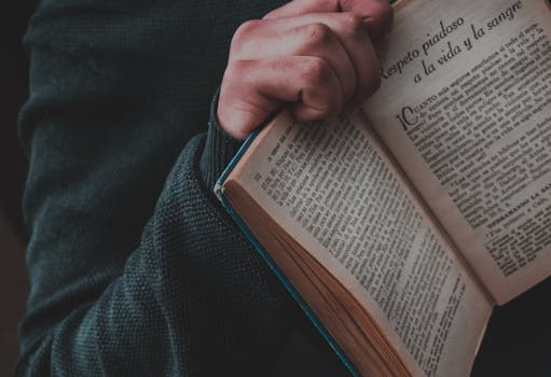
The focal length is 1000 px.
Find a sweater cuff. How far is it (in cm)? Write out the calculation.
Pixel: (217, 148)
Edges: (211, 189), (219, 89)
Size in the image = √((219 − 211)² + (189 − 89)²) = 100 px
True size ≈ 6.5 cm
Depth = focal length × true size / size in the image = 1000 × 6.5 / 100 = 65.0 cm
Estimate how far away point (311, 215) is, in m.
0.600
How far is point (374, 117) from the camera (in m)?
0.671
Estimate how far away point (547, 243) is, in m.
0.706
